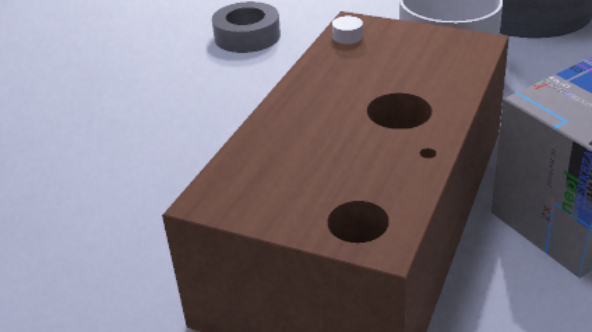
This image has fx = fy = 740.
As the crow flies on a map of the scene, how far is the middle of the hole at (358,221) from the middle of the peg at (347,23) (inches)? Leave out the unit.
7
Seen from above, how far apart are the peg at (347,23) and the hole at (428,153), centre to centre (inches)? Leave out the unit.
5
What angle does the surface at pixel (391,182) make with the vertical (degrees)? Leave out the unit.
90
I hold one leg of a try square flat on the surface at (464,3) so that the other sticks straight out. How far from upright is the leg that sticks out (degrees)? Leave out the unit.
89
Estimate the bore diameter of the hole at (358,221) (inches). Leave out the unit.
1
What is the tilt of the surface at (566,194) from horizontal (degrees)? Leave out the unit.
90
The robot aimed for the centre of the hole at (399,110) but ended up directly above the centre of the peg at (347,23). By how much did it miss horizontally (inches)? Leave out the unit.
3
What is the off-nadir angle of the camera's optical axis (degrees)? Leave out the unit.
52
